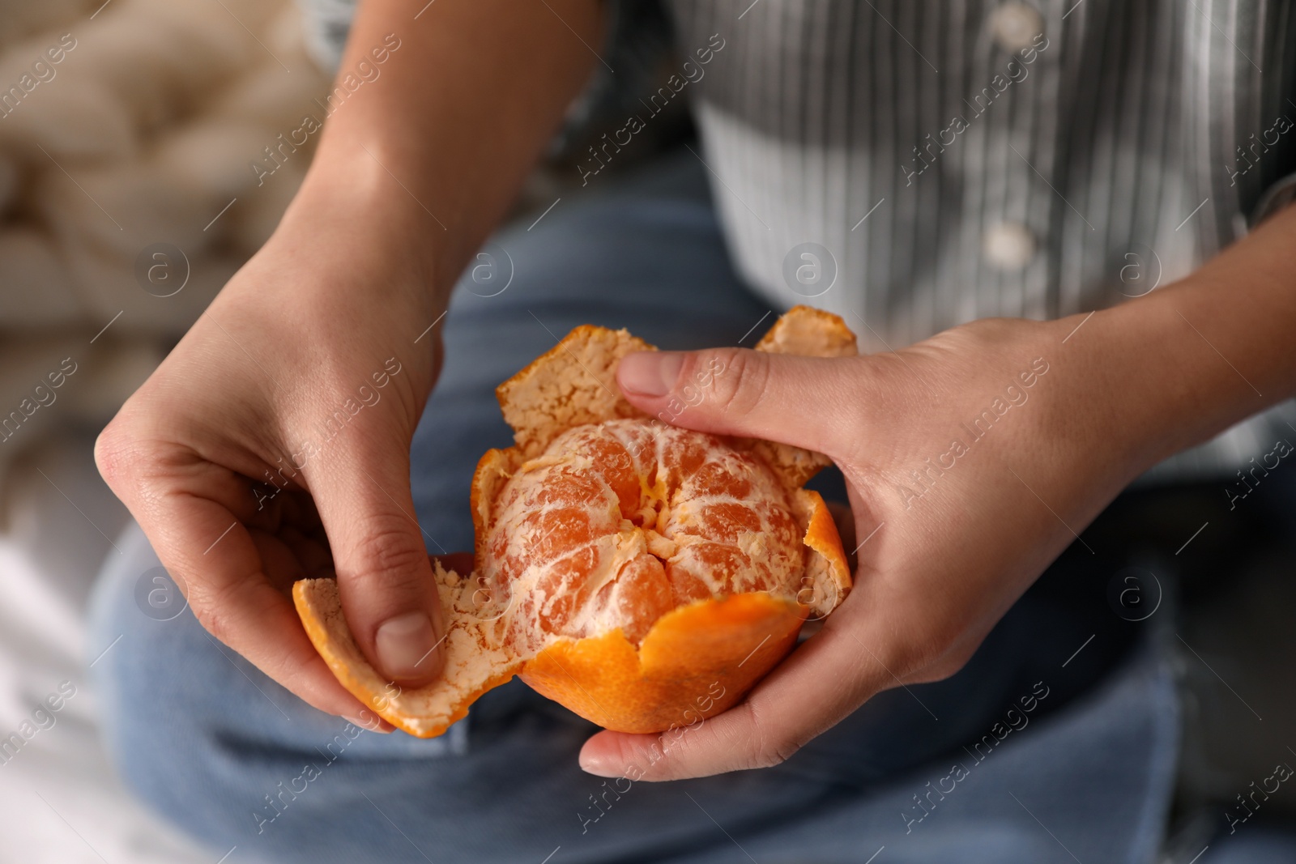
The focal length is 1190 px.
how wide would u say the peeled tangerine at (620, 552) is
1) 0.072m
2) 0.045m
1)
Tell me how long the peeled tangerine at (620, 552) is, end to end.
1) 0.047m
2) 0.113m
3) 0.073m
2)
